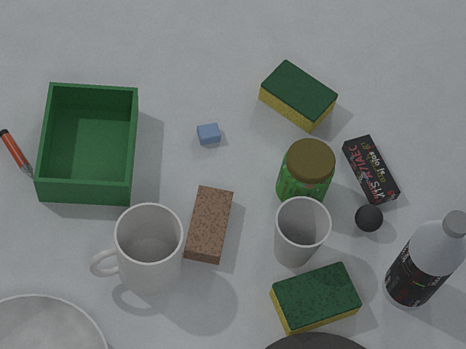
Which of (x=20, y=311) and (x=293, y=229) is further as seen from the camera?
(x=293, y=229)

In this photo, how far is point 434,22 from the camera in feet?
4.21

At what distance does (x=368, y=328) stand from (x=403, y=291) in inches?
2.82

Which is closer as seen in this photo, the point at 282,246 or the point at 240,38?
the point at 282,246

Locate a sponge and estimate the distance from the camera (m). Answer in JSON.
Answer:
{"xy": [314, 299], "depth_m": 0.977}

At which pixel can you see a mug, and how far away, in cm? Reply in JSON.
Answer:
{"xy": [145, 243], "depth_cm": 102.8}

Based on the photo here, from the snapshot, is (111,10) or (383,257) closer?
(383,257)

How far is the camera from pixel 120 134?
111.2cm

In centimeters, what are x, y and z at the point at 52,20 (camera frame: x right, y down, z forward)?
(-29.1, -24.7, 120.9)

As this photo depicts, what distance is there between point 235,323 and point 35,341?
25.6 centimetres

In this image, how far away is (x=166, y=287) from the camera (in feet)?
3.25

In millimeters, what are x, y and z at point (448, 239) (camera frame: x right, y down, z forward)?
(249, 75, 869)

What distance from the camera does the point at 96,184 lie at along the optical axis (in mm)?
1003

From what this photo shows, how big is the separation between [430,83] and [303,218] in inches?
14.30

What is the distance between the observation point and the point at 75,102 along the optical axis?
1111 millimetres

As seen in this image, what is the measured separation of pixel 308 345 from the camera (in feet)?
3.18

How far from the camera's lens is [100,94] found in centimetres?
109.2

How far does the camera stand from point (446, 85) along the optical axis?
3.997 feet

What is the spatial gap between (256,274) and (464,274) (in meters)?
0.29
